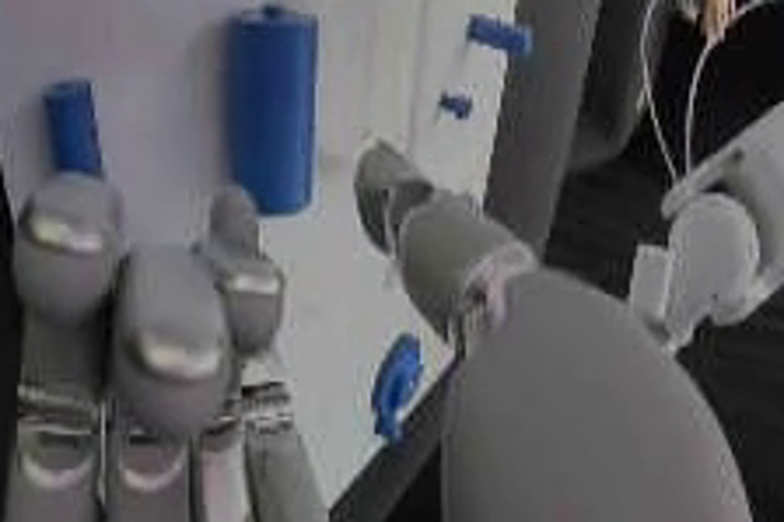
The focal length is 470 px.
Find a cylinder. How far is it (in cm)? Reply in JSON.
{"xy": [274, 106], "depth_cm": 15.9}
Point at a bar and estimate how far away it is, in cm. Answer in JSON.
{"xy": [75, 124], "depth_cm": 11.5}
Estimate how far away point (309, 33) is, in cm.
15.2
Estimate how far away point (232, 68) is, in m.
0.160
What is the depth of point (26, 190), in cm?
12.4
